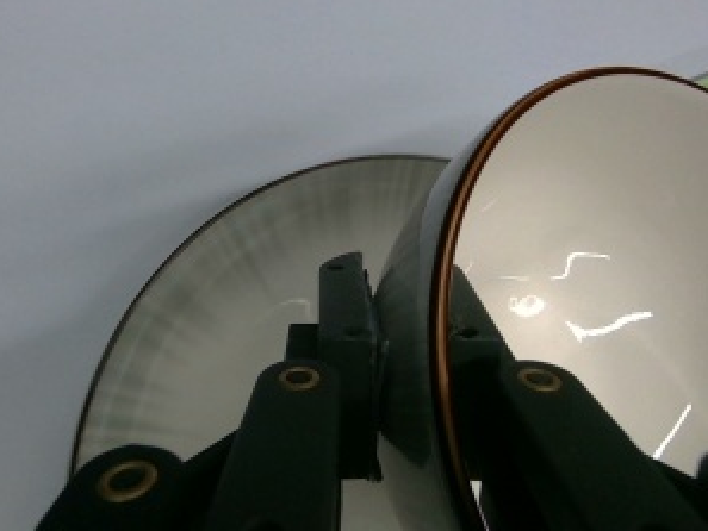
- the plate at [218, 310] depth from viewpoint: 0.15m
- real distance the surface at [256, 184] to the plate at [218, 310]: 0.05m
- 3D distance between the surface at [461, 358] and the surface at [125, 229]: 0.13m
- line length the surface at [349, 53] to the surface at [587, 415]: 0.18m
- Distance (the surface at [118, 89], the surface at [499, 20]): 0.16m
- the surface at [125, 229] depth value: 0.17m
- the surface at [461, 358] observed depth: 0.08m
